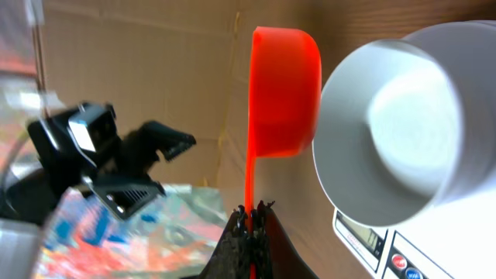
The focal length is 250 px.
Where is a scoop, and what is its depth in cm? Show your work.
Location: (284, 72)
Opposite edges: (249, 128), (314, 131)
Apparent size = √((314 − 249)² + (131 − 128)²) = 65 px
Real size ≈ 2.7 cm
Depth = focal length × real size / apparent size = 250 × 2.7 / 65 = 10.4 cm
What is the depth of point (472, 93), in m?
0.130
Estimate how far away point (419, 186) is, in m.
0.171
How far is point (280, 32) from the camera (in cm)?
10.5
